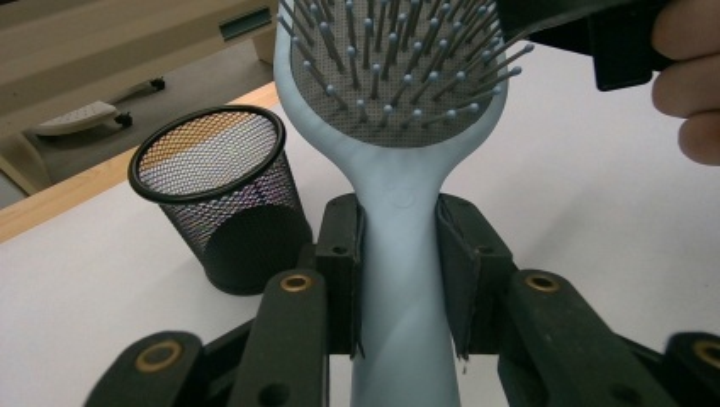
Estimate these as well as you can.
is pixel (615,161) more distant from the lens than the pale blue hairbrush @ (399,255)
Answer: yes
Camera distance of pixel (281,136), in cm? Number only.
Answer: 20.7
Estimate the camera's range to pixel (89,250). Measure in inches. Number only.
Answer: 11.7
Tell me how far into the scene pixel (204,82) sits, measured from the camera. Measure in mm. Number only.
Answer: 1880
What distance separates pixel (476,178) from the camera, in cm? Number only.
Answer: 30.3
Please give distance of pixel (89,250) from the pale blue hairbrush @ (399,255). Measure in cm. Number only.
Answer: 31.7
